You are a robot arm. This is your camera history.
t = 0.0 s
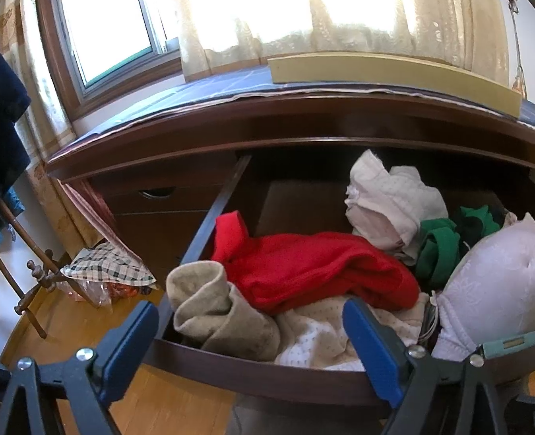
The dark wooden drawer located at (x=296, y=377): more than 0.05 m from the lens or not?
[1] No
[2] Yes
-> 2
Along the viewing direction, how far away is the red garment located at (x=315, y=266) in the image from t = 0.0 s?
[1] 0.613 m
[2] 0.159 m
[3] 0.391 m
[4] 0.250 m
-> 2
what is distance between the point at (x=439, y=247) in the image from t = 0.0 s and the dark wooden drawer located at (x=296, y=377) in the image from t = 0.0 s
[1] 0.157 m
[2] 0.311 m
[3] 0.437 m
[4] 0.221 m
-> 1
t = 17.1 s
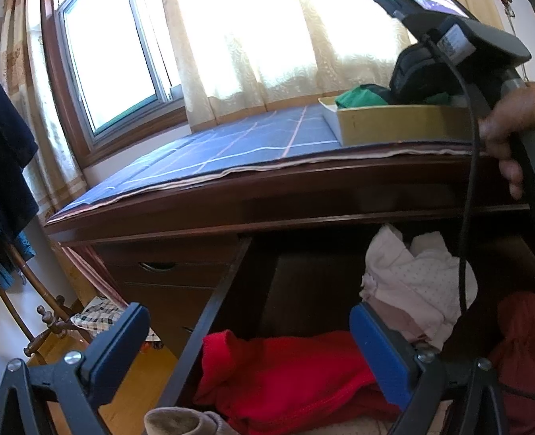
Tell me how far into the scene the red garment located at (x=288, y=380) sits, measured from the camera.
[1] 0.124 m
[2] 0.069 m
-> 1
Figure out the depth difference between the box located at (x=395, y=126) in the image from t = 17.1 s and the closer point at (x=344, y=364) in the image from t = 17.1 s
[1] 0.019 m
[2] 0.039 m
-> 2
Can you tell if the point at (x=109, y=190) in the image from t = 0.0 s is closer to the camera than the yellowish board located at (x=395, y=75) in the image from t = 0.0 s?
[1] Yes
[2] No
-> 2
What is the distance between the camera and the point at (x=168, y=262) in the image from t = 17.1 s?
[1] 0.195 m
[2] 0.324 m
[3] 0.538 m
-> 2
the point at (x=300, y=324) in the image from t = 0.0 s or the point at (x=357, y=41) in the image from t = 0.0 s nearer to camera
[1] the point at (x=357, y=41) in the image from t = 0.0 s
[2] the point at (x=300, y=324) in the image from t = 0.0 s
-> 2
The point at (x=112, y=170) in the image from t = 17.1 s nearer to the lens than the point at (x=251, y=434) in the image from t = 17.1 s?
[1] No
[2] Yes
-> 1
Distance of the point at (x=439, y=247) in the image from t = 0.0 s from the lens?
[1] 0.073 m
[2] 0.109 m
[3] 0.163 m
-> 3
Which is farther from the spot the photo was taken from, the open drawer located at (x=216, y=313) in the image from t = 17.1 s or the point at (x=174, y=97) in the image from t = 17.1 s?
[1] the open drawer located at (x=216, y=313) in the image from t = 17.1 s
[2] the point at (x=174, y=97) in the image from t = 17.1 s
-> 2
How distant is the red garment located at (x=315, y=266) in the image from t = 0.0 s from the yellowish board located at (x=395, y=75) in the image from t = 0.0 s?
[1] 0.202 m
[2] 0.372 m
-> 1
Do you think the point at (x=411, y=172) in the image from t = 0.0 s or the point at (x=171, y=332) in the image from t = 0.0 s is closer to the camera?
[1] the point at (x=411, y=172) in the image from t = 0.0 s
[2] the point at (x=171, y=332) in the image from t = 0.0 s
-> 2
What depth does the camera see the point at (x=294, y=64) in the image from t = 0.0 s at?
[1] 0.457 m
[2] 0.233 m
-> 2
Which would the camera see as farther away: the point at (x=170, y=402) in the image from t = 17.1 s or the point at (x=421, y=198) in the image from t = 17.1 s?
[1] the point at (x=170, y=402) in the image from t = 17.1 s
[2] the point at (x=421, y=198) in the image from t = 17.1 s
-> 2
